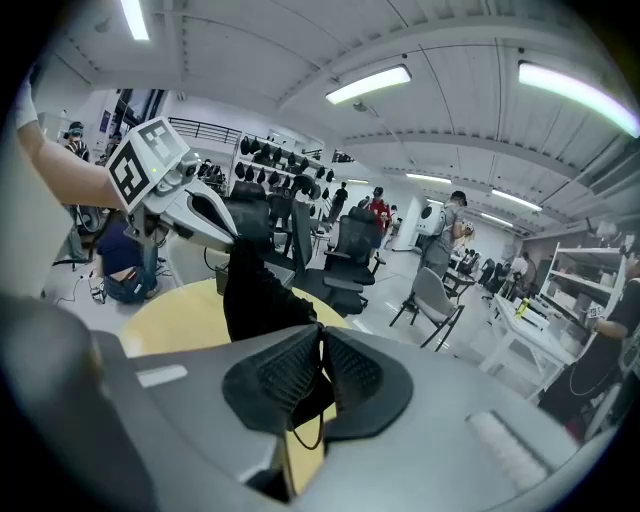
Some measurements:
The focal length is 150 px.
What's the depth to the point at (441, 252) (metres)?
~1.49m
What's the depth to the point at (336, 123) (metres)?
~2.72m
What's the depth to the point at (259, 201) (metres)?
~1.50m
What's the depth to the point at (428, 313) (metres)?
~1.10m
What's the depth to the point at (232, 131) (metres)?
~5.68m
